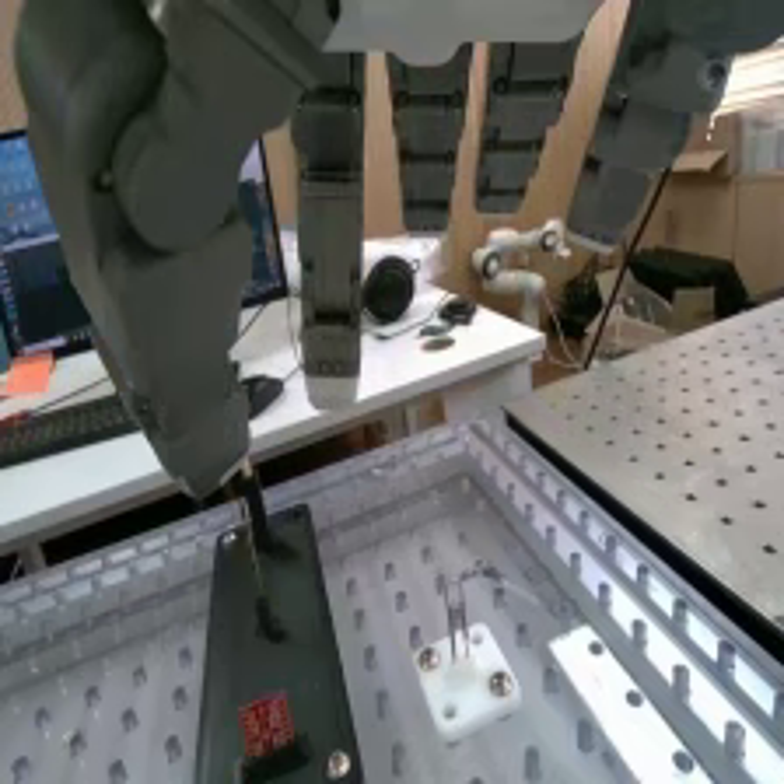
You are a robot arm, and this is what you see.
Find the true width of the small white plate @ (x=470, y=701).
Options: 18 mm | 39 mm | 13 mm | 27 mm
39 mm
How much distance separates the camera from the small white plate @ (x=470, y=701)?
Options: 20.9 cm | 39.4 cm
20.9 cm
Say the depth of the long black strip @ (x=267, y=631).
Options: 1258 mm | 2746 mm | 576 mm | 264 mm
264 mm
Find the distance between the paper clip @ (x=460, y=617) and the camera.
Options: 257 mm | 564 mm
257 mm
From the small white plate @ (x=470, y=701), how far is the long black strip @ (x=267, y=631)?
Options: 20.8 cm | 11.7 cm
11.7 cm
